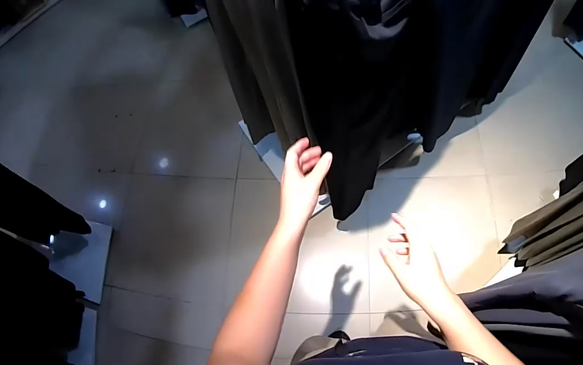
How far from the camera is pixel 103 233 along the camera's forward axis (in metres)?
1.480

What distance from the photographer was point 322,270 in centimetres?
139.7

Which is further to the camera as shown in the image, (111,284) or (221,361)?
(111,284)

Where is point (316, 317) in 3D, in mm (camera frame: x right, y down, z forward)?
(91, 559, 1328)

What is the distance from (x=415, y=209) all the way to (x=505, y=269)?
508 millimetres

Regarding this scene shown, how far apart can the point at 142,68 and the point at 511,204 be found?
2.106 meters

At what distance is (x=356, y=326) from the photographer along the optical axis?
127.7cm

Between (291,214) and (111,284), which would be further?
(111,284)

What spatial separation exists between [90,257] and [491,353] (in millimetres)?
1627

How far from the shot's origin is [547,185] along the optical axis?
136.7cm

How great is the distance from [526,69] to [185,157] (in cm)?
209.8

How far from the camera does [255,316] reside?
0.422m

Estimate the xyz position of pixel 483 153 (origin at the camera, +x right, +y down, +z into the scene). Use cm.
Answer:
(93.6, -11.5, 147.8)

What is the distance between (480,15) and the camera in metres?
0.736

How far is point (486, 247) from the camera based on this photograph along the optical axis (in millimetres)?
1308

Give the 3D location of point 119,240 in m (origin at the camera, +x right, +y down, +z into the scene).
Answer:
(-0.828, 0.307, 1.482)

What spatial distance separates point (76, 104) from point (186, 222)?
2.835 ft

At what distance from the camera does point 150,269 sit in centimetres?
142.8

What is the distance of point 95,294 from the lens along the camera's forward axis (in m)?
1.281

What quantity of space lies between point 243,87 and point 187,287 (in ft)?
2.937
